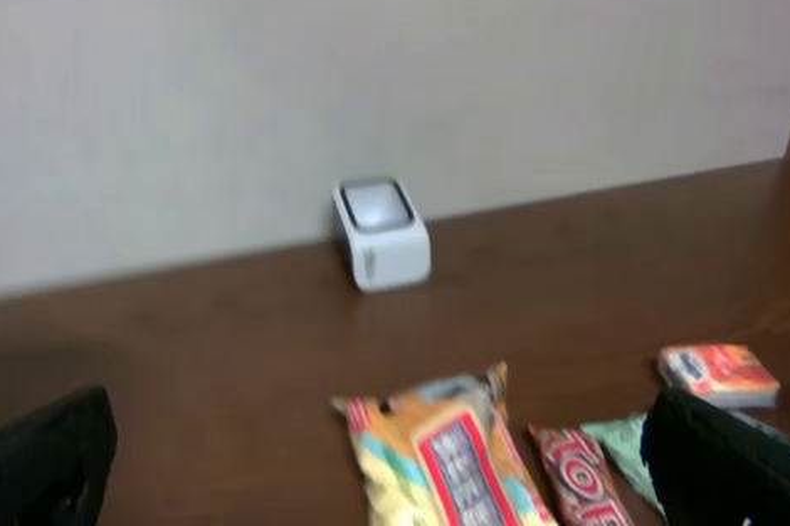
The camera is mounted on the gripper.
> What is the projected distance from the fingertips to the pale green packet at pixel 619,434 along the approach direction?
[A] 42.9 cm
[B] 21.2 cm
[B] 21.2 cm
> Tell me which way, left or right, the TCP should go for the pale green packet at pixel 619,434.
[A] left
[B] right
[B] right
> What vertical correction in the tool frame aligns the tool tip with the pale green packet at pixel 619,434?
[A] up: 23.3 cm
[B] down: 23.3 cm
[B] down: 23.3 cm
